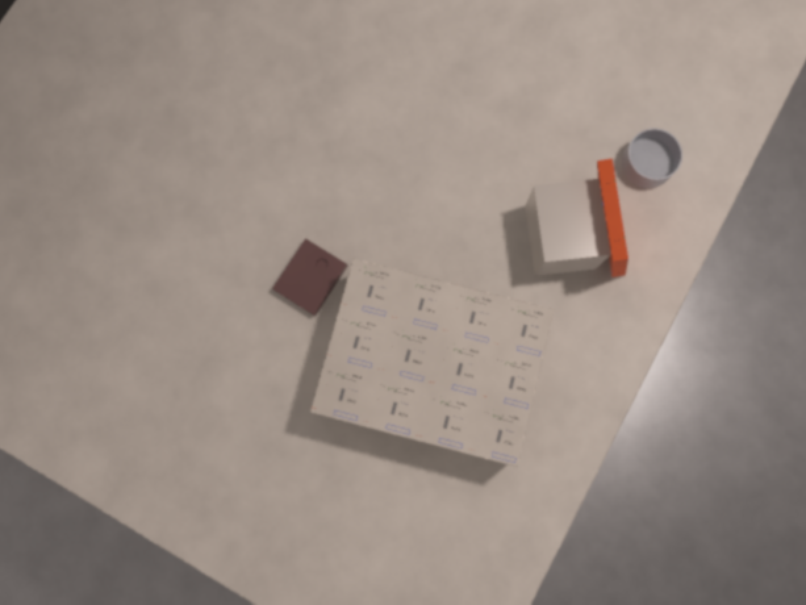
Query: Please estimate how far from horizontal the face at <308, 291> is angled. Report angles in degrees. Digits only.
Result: 0
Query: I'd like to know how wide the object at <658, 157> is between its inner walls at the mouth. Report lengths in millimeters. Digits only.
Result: 62
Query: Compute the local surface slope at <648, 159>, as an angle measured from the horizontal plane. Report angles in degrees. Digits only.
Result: 0
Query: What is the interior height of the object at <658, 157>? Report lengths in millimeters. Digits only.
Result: 30
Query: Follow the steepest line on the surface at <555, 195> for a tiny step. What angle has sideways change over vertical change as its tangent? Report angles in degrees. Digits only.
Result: 90
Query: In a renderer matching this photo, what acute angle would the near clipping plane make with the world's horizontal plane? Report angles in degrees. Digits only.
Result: 8
